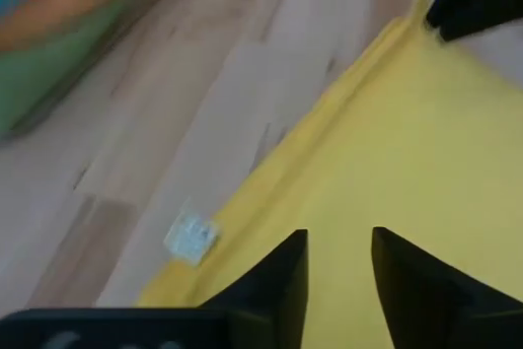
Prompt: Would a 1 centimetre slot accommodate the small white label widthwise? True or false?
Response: False.

